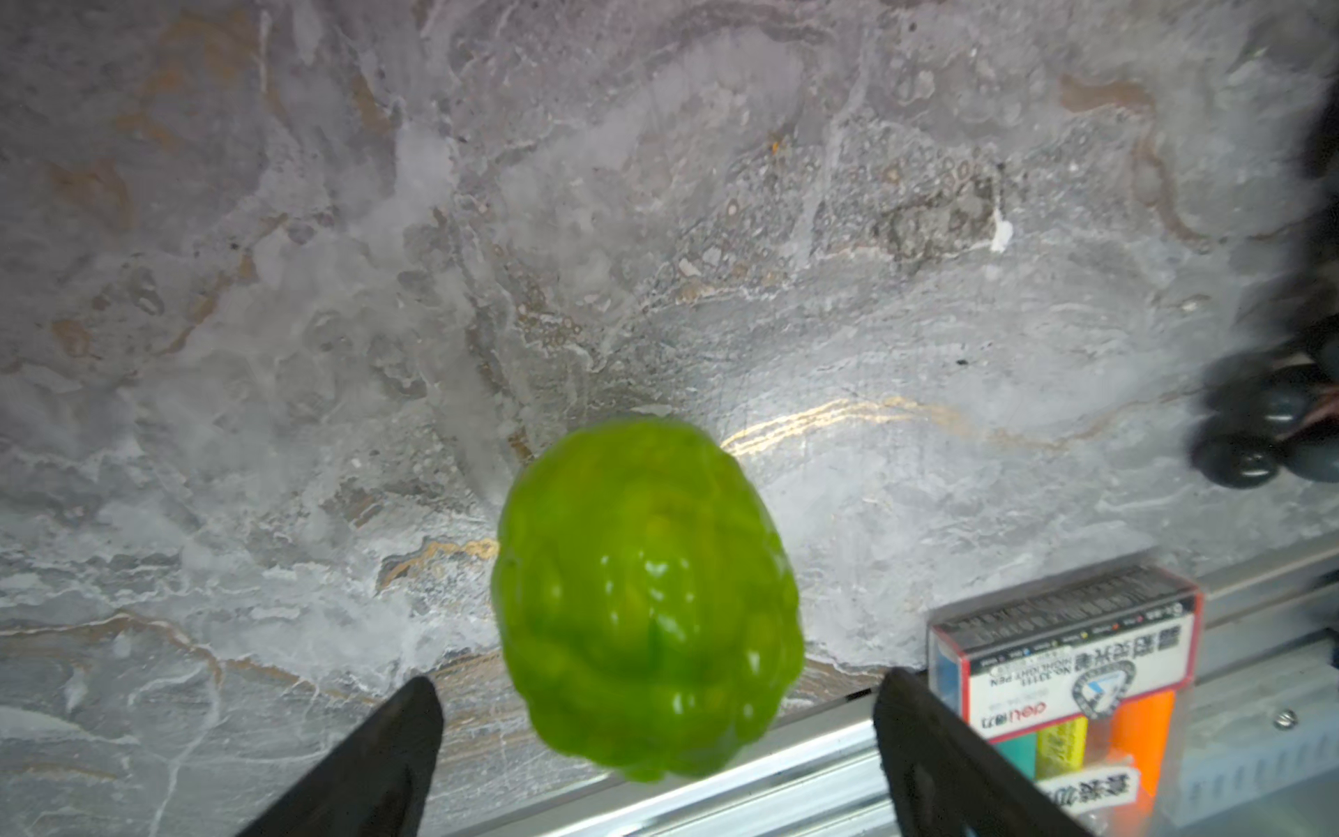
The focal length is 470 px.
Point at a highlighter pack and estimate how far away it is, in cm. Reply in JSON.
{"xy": [1065, 673], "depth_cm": 16.7}
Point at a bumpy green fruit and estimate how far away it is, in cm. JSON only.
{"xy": [644, 600], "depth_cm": 8.0}
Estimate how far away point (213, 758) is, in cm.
15.5
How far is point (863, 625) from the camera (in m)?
0.172
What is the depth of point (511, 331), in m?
0.127
